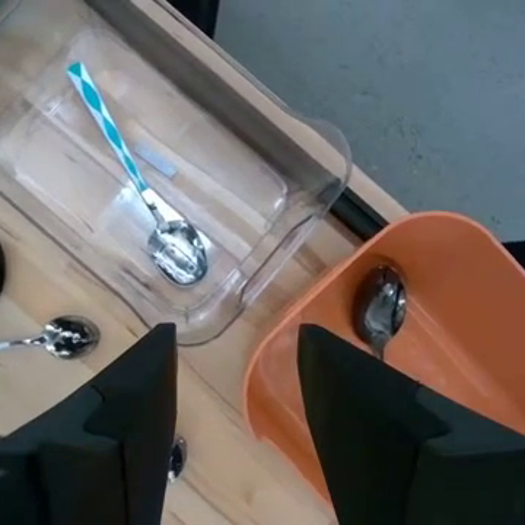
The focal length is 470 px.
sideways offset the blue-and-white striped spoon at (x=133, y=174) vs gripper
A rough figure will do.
From here, 6 centimetres left.

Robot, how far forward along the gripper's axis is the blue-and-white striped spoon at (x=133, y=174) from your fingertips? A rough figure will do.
Approximately 28 centimetres.

